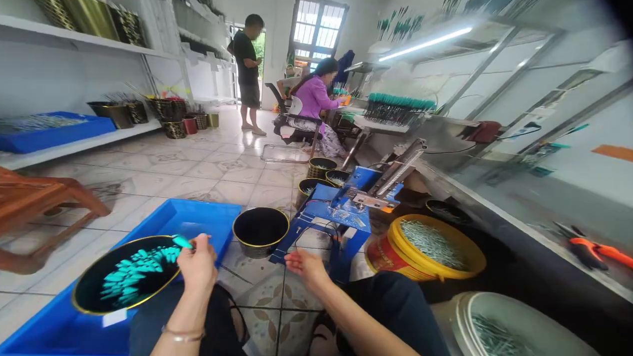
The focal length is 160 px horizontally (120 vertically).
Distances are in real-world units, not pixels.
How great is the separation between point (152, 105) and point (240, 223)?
2071 millimetres

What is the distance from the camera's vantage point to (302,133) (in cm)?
151.4

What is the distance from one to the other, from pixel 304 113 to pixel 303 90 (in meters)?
0.240

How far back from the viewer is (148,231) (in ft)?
2.146

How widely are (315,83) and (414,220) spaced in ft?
4.836

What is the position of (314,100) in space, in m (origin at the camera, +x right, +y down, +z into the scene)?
(-0.022, -0.917, 1.412)

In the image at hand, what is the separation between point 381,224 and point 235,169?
53.90 inches

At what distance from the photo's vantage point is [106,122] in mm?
1169

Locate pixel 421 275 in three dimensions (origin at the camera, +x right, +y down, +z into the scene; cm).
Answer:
(41.0, 51.6, 71.6)

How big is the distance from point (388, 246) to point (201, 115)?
273.9cm

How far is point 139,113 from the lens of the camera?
4.524 ft

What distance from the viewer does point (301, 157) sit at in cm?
210.6

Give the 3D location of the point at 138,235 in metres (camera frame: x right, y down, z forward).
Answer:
(-0.795, 0.341, 0.604)

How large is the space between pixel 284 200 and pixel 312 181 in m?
0.297

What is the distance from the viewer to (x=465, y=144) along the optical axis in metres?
0.925

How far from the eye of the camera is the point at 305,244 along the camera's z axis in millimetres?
913

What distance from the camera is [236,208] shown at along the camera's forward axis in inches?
35.05

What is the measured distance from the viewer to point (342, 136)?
2.303m
